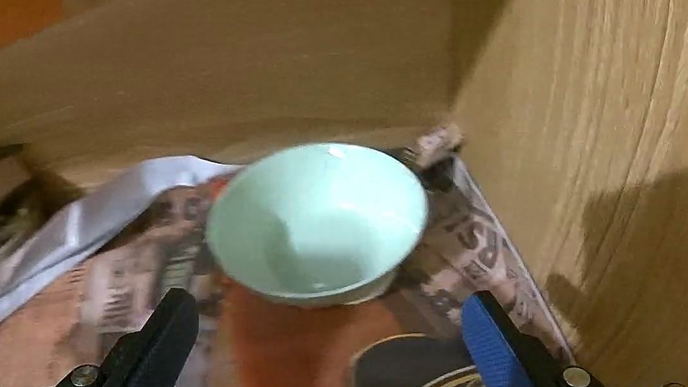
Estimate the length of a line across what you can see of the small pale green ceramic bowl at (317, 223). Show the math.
True size ≈ 14.2 cm
Opposite edges: (207, 224), (427, 224)
Size in the image = 427 - 207 = 220 px
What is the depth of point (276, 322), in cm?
24.8
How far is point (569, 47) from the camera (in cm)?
15.4
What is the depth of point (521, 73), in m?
0.208
